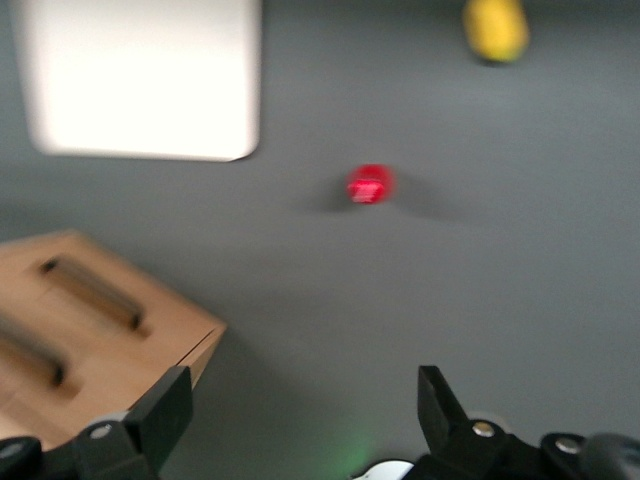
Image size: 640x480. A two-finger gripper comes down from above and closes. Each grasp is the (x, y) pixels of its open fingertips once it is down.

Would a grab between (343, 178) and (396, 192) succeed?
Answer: Yes

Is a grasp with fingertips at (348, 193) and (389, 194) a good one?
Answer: Yes

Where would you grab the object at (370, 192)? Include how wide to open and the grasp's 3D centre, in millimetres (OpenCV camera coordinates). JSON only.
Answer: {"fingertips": [[347, 177], [392, 192]], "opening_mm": 68, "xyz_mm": [65, -80, 553]}

